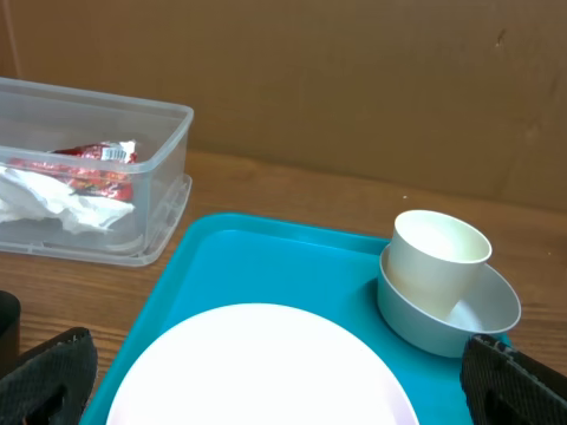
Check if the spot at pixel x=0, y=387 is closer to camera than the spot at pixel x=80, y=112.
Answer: yes
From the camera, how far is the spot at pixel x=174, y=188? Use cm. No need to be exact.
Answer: approx. 42 centimetres
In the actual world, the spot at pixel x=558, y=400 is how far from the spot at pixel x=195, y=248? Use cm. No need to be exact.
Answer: approx. 35 centimetres
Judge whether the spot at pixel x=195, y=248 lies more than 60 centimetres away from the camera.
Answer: no
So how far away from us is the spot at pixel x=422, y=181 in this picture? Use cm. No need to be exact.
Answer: approx. 61 centimetres
